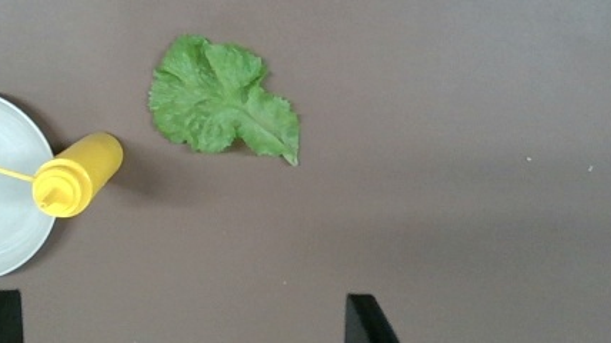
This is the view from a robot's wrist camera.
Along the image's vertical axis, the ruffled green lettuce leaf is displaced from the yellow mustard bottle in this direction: up.
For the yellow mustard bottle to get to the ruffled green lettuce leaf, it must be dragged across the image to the right.
